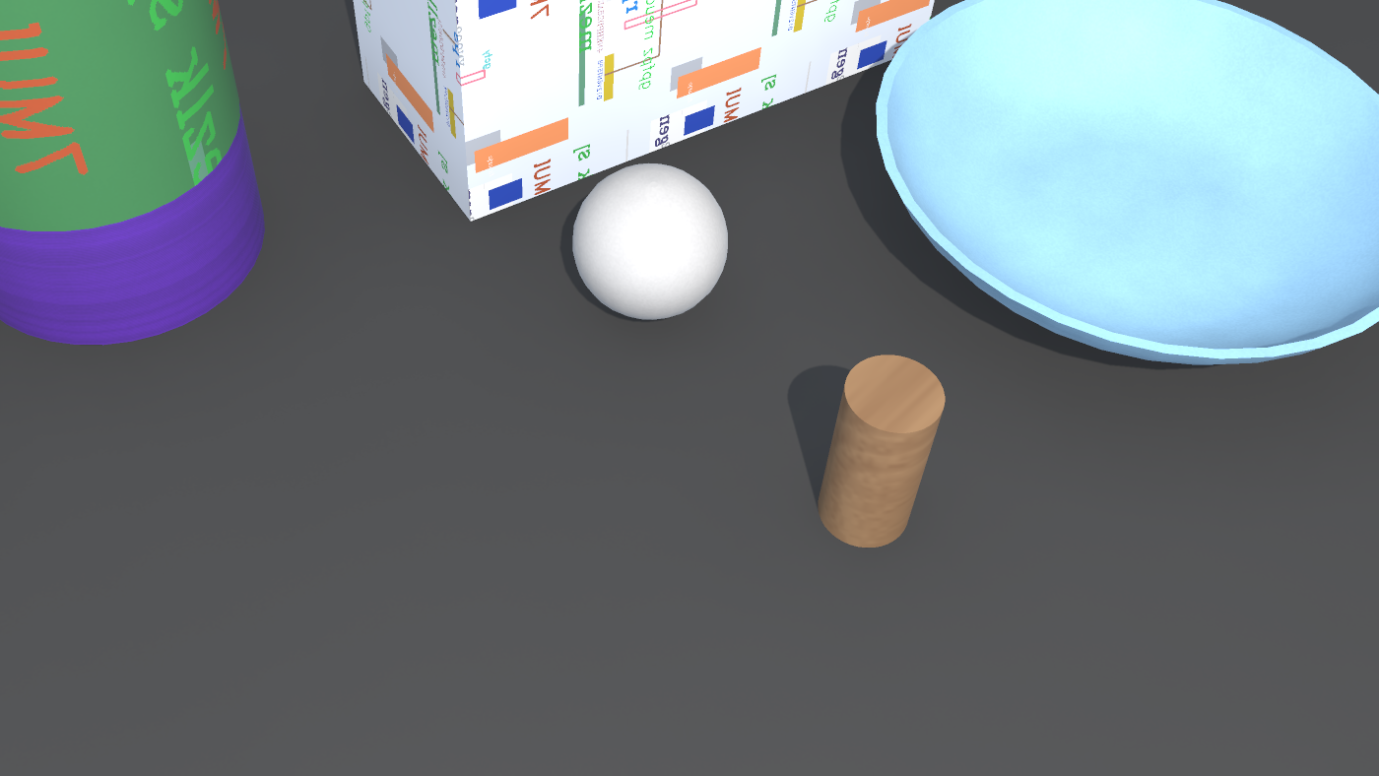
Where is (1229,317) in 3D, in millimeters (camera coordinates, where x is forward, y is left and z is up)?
(397, -145, 19)

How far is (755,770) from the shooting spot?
0.312 meters

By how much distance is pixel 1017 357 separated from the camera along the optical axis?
390mm

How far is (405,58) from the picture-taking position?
15.78 inches

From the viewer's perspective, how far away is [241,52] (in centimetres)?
44.9

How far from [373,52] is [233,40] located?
5.8 cm

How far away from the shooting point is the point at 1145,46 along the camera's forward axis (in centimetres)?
45.0

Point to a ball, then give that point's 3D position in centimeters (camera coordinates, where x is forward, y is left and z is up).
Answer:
[650,241], at (36.1, 0.9, 3.6)

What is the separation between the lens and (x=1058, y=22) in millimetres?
448

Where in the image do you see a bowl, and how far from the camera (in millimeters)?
(1143,173), 434 millimeters

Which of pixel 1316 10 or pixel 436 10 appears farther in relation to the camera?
pixel 1316 10

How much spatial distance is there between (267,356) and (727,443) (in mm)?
118

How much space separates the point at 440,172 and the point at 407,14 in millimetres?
47

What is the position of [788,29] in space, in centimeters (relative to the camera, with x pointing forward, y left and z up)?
(42.7, -2.8, 10.3)

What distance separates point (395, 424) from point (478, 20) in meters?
0.100

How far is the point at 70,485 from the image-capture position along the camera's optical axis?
34.6cm

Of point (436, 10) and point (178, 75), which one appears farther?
point (436, 10)

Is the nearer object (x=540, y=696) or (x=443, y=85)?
(x=540, y=696)

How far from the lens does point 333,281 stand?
1.287 feet
